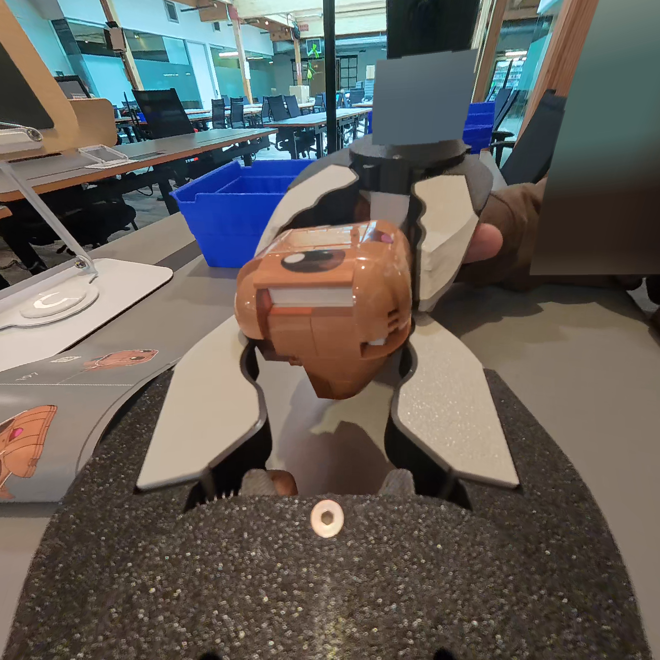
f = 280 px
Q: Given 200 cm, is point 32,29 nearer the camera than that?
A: no
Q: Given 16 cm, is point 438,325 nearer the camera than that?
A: yes
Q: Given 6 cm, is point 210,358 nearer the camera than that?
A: no
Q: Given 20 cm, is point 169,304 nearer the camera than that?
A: no
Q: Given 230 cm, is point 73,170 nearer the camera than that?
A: yes
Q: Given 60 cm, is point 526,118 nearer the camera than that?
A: no
